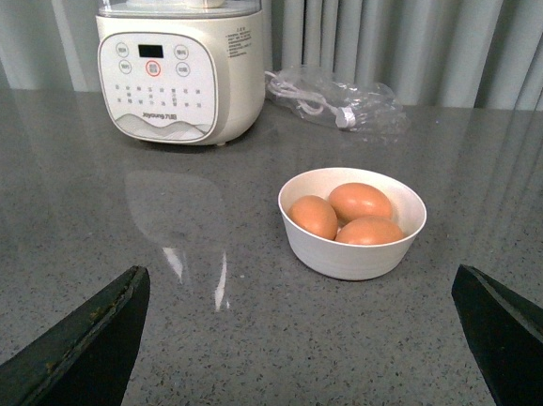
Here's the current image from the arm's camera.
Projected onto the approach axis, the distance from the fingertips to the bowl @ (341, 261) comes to 13.5 centimetres.
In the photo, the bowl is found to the right of the gripper.
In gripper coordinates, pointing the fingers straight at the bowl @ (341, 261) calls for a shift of 4.8 centimetres right and 10.9 centimetres down.
